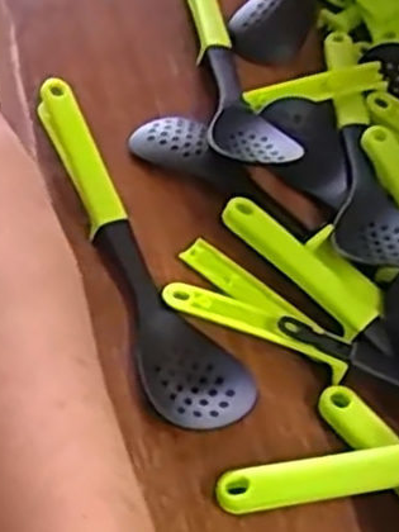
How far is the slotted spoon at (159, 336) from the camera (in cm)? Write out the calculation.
Opposite edges: (38, 91), (243, 418)
True size across the line of sight ~ 16.1 cm
Size in pixels = sqrt((243 - 38)**2 + (418 - 91)**2) = 386 px
Focal length ~ 850 px
Depth = focal length * true size / size in pixels = 850 * 16.1 / 386 = 35.5 cm
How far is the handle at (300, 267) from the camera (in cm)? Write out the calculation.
Opposite edges: (237, 197), (370, 321)
True size across the line of sight ~ 7.7 cm
Size in pixels = sqrt((370 - 237)**2 + (321 - 197)**2) = 182 px
Depth = focal length * true size / size in pixels = 850 * 7.7 / 182 = 36.0 cm
